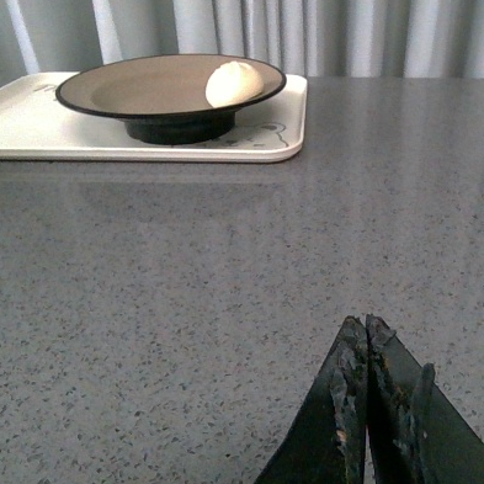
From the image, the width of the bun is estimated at 0.05 meters.
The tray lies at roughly 0.52 meters from the camera.
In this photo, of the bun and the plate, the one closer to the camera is the bun.
